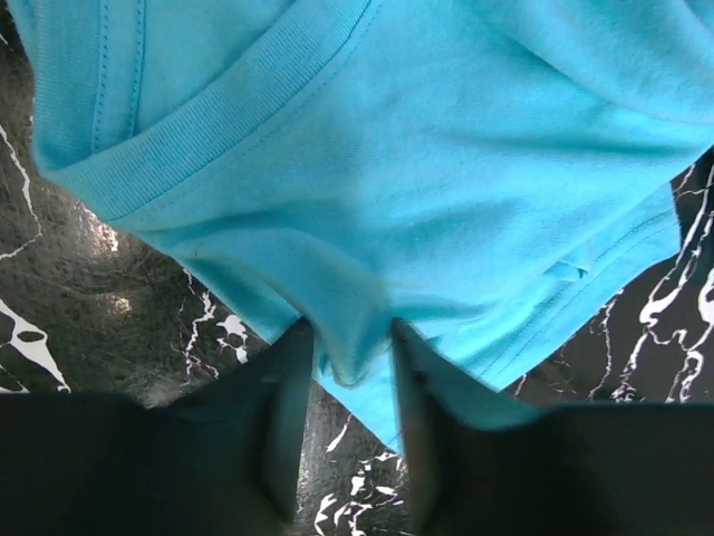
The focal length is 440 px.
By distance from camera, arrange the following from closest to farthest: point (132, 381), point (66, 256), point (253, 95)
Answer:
point (253, 95), point (66, 256), point (132, 381)

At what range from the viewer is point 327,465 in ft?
0.706

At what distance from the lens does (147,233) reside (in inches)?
4.86

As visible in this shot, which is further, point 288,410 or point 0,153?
point 0,153

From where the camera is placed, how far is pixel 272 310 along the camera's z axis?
154mm

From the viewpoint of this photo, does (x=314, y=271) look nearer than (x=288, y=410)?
No

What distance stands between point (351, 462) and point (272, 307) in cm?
11.0

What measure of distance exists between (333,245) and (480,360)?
108mm

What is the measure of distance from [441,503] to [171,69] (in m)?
0.118

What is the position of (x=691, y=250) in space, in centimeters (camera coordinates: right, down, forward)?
(17.2, -1.1, 22.2)

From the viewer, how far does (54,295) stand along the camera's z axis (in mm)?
141

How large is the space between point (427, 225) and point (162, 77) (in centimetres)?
8.7

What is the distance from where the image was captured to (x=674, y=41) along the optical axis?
0.392 ft

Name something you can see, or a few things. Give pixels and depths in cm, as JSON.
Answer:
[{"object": "turquoise cloth", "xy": [446, 146], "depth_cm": 13.3}]

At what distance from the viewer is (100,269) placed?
0.142 metres

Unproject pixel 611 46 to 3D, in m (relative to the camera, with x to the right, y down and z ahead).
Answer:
(0.073, -0.065, 0.123)

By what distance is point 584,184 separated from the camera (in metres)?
0.149

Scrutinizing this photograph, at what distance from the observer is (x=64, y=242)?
135mm
